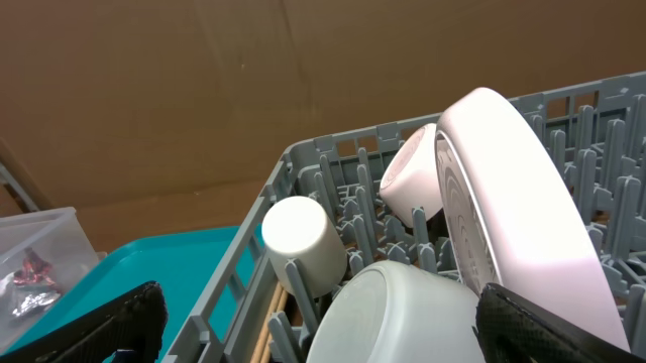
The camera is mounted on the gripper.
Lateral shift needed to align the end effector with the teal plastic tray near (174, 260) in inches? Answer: 8.5 inches to the left.
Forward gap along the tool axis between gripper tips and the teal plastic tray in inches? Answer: 12.3 inches.
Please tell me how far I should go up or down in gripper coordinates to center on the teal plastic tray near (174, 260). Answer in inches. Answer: 9.3 inches down.
